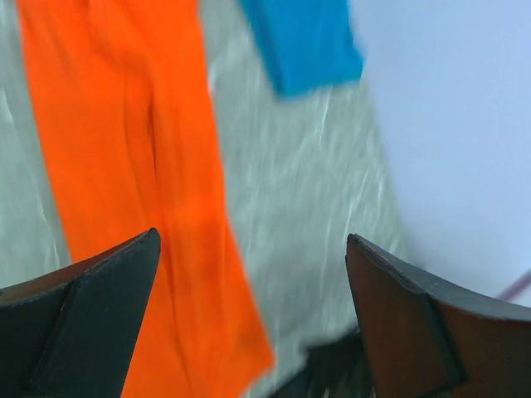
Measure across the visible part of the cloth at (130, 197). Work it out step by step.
True span ~ 18.7 cm
Edge pixels: (59, 213), (222, 178)
Span in pixels = sqrt((222 - 59)**2 + (213 - 178)**2) = 167 px
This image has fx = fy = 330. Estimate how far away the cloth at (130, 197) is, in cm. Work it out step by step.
Depth = focal length * true span / span in pixels = 330 * 18.7 / 167 = 37.0 cm
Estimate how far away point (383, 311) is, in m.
0.10
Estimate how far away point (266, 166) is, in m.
0.49
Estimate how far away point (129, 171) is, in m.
0.35
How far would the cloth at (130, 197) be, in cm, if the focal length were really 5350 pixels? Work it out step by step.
Depth = focal length * true span / span in pixels = 5350 * 18.7 / 167 = 599.1 cm
